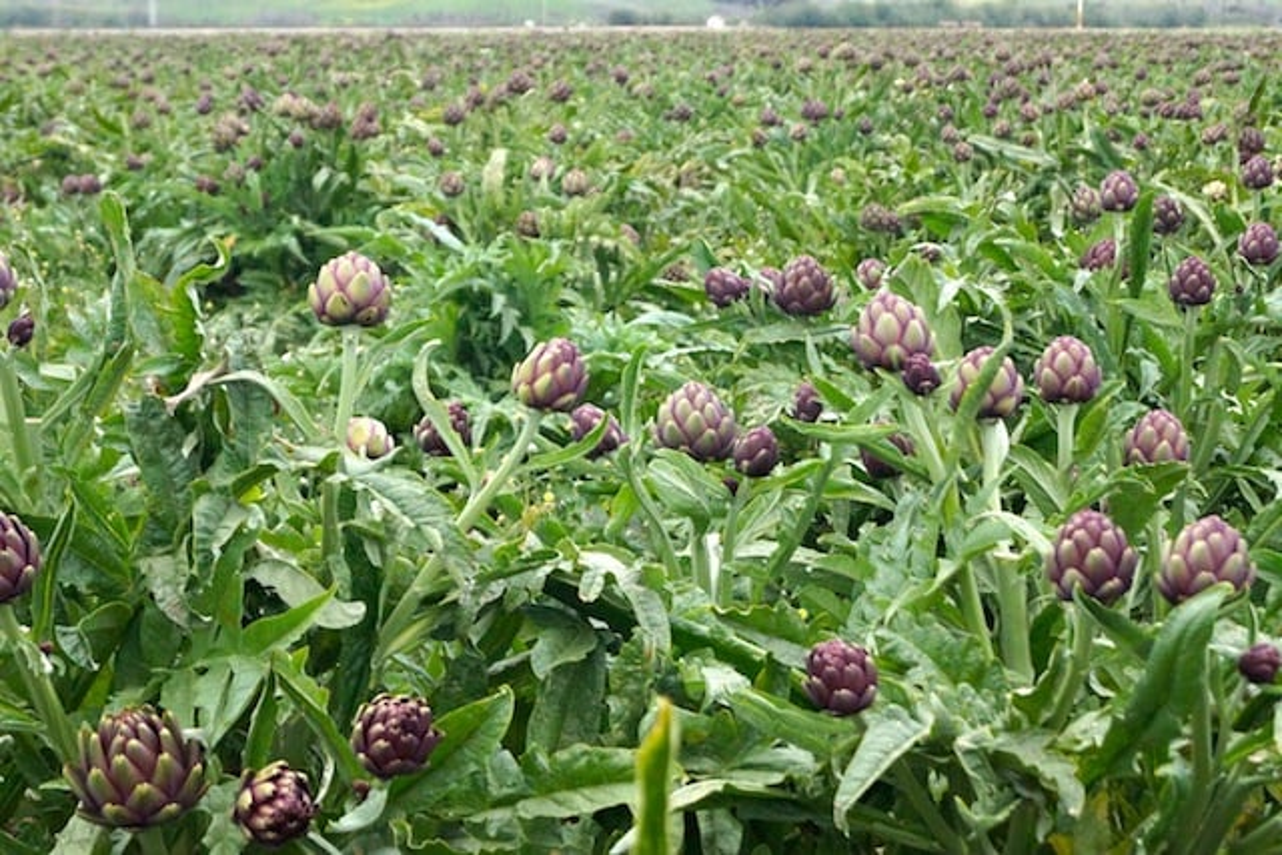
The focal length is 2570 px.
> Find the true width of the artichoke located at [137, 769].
That'd be about 0.09 m.
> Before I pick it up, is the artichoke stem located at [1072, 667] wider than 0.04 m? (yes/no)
No.
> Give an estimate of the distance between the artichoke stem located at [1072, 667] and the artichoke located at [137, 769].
roughly 0.76 m
